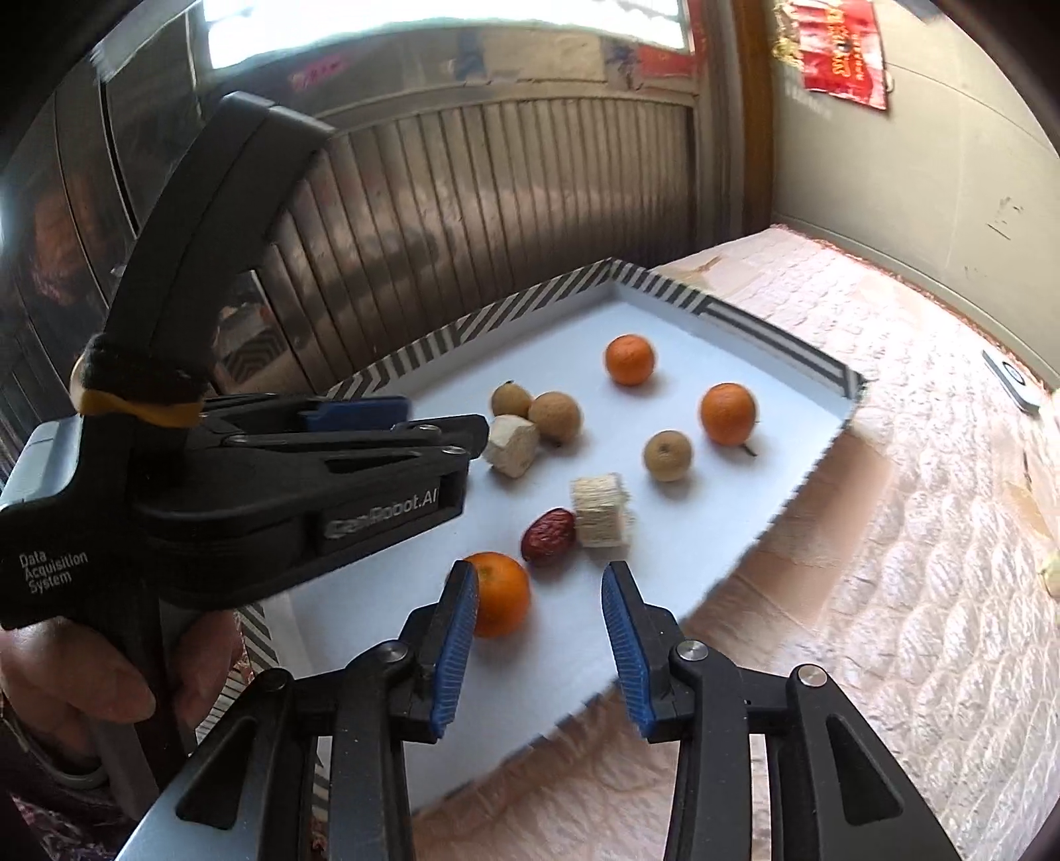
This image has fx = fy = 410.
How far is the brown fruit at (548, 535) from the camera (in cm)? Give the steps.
Actual span ≈ 1.8 cm
Opposite edges: (536, 520), (563, 554)
Span in the image = √((563 - 536)² + (554 - 520)²) = 43 px
Distance from the camera = focal length · actual span / span in the image = 410 · 1.8 / 43 = 17.2 cm
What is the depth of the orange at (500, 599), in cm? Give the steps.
Actual span ≈ 3.1 cm
Opposite edges: (495, 552), (505, 634)
Span in the image = √((505 - 495)² + (634 - 552)²) = 83 px
Distance from the camera = focal length · actual span / span in the image = 410 · 3.1 / 83 = 15.3 cm
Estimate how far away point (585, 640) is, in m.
0.149
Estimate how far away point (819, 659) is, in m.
0.123
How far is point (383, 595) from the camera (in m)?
0.174
